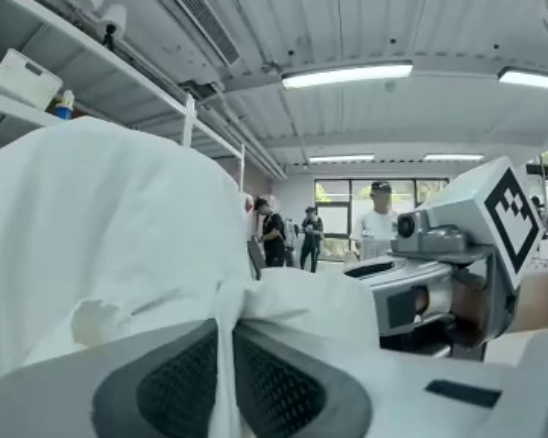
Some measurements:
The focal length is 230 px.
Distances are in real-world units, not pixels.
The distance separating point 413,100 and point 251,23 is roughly 235cm.
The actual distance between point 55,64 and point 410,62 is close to 251cm.
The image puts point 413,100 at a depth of 276cm.
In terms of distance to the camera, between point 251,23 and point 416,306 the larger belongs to point 251,23.
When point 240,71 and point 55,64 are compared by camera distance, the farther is point 240,71.
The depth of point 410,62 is 165cm.
